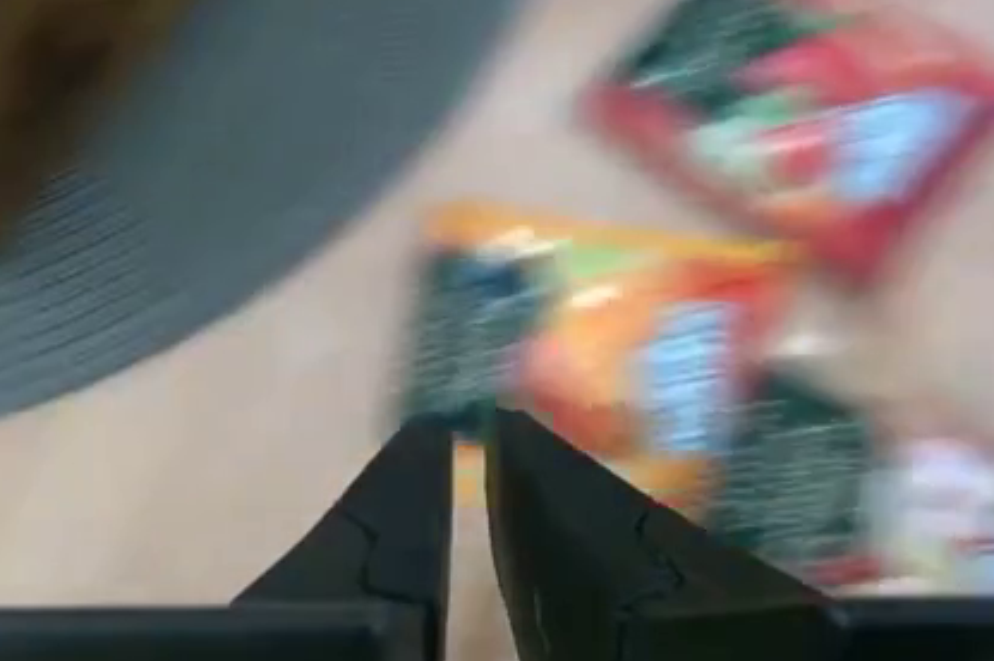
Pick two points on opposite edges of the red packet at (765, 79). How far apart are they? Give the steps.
True size ≈ 7.2 cm
Edges: (664, 20), (948, 186)
Apparent size = √((948 - 664)² + (186 - 20)²) = 329 px
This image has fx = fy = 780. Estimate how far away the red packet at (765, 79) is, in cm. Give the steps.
Distance from the camera = focal length · true size / apparent size = 780 · 7.2 / 329 = 17.1 cm
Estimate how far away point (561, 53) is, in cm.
18.7
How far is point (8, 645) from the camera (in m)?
0.036
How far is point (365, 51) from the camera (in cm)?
19.2
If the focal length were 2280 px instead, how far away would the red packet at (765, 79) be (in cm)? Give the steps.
Distance from the camera = focal length · true size / apparent size = 2280 · 7.2 / 329 = 49.9 cm
